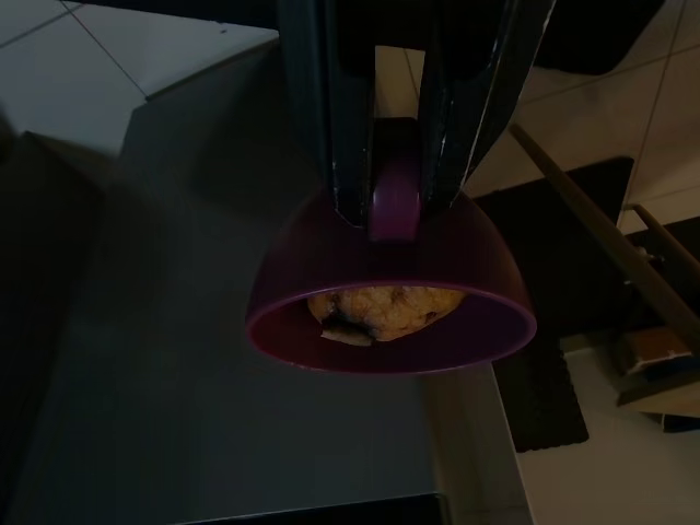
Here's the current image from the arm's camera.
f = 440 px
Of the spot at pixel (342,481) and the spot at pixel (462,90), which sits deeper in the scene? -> I'd go with the spot at pixel (342,481).
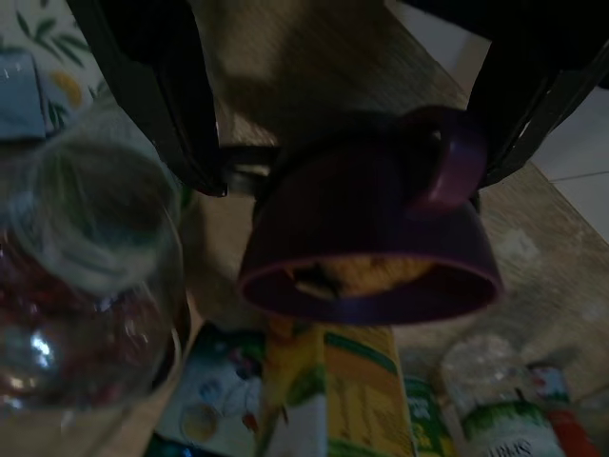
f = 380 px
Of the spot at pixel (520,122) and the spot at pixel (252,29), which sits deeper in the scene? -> I'd go with the spot at pixel (252,29).
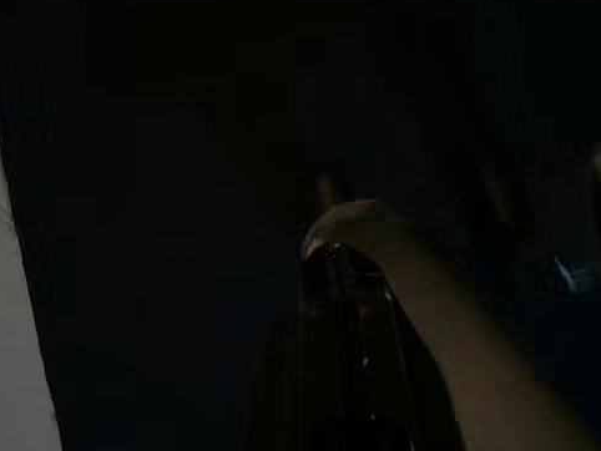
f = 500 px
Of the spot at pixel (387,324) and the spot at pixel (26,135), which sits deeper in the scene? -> I'd go with the spot at pixel (26,135).
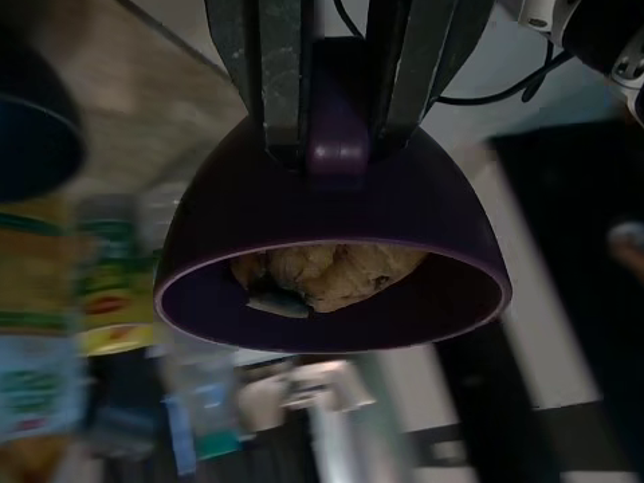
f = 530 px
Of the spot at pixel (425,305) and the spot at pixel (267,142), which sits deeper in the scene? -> I'd go with the spot at pixel (425,305).
